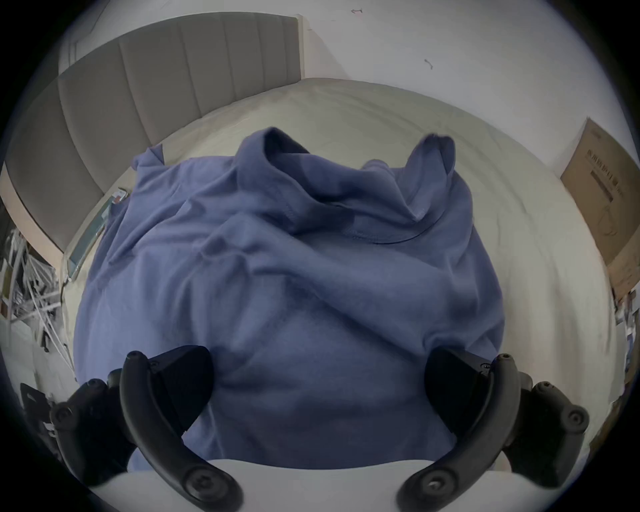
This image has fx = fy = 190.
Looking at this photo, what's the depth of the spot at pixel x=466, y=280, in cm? 8.7 cm
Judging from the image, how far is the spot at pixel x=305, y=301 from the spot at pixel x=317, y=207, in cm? 5.0 cm
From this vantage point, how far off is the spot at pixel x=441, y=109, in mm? 397 mm
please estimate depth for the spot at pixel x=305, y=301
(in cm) 9.9 cm
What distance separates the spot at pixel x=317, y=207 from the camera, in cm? 9.5 cm
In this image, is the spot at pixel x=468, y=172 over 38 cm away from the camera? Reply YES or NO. NO
